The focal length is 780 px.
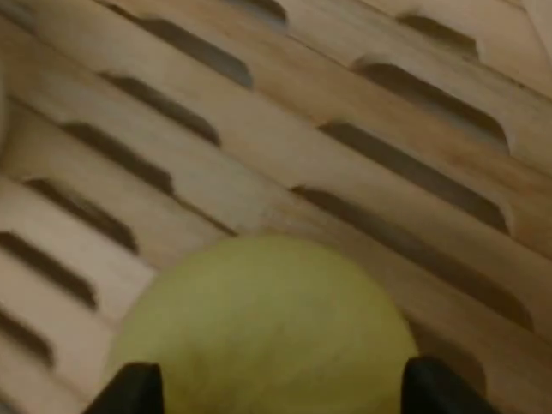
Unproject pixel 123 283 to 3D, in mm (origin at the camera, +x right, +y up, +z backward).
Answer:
(-33, -16, -166)

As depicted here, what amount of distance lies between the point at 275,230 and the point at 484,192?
0.143 feet

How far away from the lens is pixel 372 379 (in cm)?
12.1

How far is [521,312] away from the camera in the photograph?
157mm

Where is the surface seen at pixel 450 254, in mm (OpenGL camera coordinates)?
(35, -10, -159)

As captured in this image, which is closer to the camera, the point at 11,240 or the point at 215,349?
the point at 215,349

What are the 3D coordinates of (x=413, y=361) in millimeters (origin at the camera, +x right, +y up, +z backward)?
(20, -23, -114)

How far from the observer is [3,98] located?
173 mm

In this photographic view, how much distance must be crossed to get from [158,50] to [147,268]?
51 mm

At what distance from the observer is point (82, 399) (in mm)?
159

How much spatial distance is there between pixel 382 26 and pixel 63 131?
2.96 inches

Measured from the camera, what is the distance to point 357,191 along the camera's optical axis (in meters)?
0.165

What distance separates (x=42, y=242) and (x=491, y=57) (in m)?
0.105

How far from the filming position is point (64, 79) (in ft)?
0.589

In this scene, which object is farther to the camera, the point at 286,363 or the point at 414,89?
the point at 414,89

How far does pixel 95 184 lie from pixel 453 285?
0.263 feet

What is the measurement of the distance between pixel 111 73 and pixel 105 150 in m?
0.018

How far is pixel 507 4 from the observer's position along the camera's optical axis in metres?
0.168

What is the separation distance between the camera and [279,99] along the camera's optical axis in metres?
0.172

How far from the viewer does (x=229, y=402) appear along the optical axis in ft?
0.391

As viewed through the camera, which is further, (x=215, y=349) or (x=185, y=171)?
(x=185, y=171)
